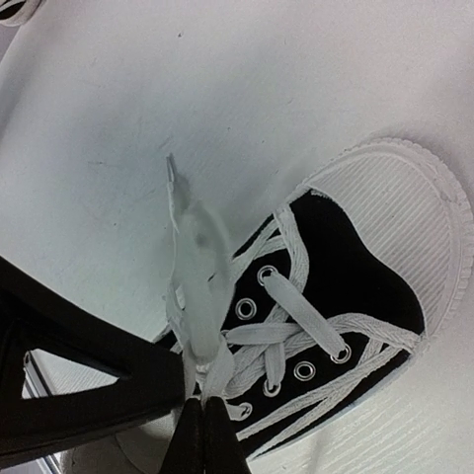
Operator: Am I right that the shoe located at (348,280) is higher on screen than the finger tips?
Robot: Yes.
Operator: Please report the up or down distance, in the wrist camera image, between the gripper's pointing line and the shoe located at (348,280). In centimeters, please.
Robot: Jog 1.8cm up.
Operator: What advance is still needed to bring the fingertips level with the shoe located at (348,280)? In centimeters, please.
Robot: 4.1cm from the fingertips.
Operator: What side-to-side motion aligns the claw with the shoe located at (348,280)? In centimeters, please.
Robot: 5.2cm right or so.
